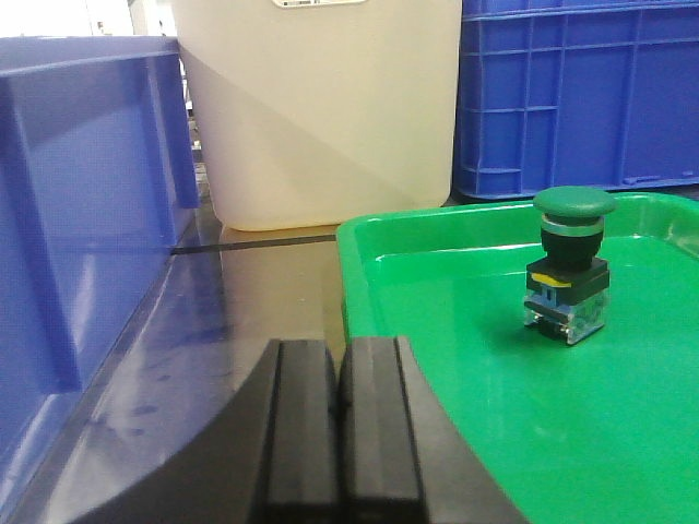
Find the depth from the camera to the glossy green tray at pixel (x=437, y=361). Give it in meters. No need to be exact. 0.28 m
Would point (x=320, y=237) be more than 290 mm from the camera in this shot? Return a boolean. True
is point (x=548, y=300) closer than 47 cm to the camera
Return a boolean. True
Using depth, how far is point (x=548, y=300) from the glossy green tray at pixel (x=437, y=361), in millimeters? 65 mm
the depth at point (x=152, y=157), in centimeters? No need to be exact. 40 cm
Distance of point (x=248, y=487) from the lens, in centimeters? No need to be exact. 7 cm
